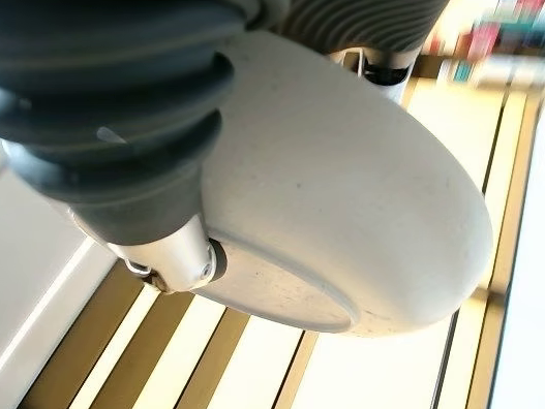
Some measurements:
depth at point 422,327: 11cm.
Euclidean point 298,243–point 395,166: 3cm.
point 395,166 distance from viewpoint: 8cm.
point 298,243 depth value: 9cm.
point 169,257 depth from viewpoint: 8cm.
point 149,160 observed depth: 6cm.
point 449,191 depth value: 9cm.
